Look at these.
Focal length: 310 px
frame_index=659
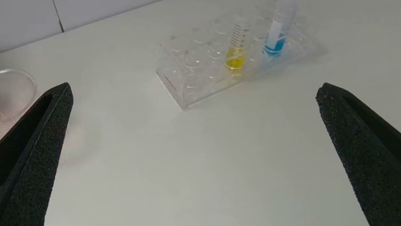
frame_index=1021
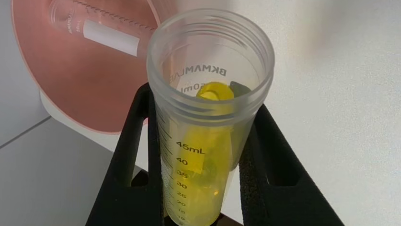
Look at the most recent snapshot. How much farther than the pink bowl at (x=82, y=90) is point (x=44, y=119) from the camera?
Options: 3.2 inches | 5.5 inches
5.5 inches

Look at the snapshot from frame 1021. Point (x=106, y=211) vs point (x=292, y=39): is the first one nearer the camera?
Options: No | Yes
Yes

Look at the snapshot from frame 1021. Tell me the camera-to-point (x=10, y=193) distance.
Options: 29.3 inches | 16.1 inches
16.1 inches

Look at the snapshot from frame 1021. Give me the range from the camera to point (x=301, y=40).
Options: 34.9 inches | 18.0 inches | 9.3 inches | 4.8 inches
9.3 inches

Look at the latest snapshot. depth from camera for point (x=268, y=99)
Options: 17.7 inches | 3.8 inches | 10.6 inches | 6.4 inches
10.6 inches

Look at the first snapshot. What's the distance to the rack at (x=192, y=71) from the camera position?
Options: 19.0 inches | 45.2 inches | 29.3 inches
19.0 inches

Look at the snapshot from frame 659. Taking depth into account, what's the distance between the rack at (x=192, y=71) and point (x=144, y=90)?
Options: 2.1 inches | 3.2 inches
3.2 inches

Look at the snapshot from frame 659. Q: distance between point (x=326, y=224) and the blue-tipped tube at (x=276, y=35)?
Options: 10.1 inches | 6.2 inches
10.1 inches

